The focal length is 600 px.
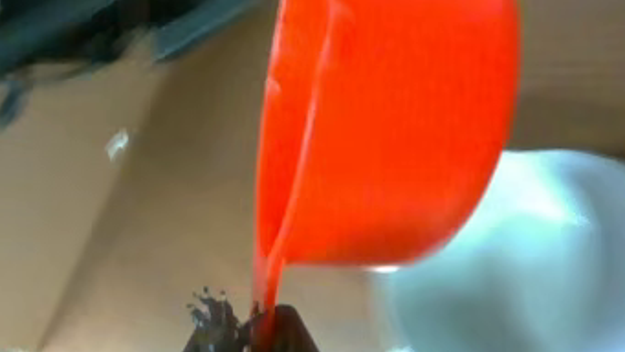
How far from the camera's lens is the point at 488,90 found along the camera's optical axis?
8.6 cm

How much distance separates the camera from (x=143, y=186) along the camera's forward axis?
919 mm

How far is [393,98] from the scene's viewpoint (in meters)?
0.083

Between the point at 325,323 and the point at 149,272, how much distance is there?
0.366 metres

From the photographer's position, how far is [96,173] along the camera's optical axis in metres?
0.999

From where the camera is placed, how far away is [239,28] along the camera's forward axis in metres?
0.864

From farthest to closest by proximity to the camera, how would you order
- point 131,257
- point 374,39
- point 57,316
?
point 57,316 → point 131,257 → point 374,39

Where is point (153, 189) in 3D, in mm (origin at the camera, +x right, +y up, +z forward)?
(-241, -20, 886)

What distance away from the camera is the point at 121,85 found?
0.995 meters

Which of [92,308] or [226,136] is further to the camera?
[92,308]

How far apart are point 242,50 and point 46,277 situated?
0.519 metres

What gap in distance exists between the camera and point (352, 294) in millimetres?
492

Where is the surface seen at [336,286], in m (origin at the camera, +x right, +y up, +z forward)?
(0.018, -0.091, 0.509)

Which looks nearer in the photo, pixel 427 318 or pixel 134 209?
pixel 427 318

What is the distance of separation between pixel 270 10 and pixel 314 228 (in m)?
0.757

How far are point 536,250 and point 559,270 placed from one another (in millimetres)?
17

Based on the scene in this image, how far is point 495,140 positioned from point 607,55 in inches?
13.91

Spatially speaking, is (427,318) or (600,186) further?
(427,318)

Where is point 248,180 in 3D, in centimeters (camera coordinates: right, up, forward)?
(-7.4, -0.4, 68.0)

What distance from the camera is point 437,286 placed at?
1.188 ft

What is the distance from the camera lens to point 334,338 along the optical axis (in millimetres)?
491

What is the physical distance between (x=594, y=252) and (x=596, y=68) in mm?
143

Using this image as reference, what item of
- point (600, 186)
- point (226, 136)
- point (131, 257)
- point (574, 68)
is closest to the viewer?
point (600, 186)
